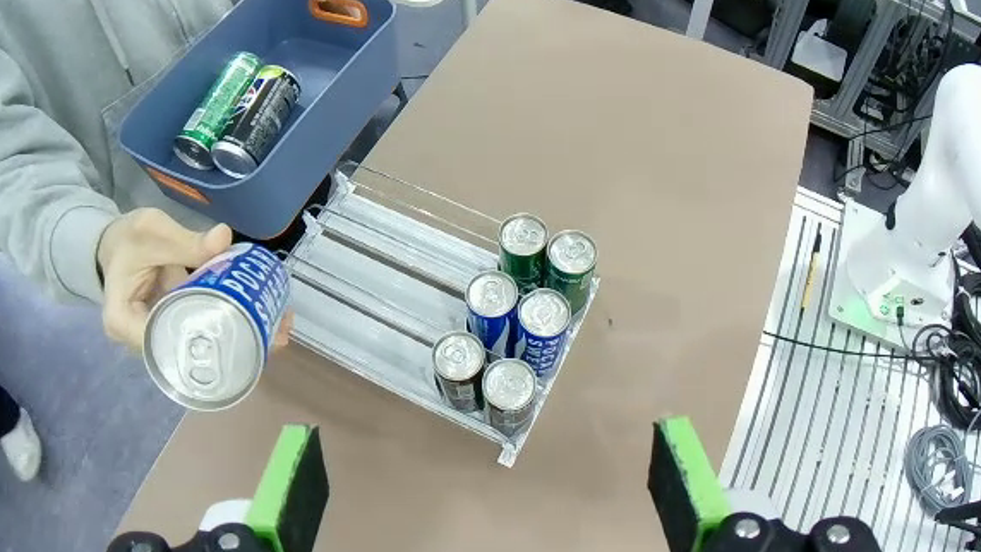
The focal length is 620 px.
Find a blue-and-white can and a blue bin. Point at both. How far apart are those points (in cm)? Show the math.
Blue-and-white can: pixel (493, 292), depth ≈ 60.3 cm
Blue bin: pixel (337, 95), depth ≈ 54.9 cm
Offset across the image ≈ 23.5 cm
Depth offset = 60.3 - 54.9 = 5.4 cm
Total distance = sqrt(offset across the image^2 + depth offset^2) = sqrt(23.5^2 + 5.4^2) = 24.1 cm
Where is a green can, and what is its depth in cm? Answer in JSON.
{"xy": [210, 117], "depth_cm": 55.3}
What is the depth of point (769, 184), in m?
0.85
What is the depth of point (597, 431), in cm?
66.7
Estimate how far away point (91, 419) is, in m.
1.53
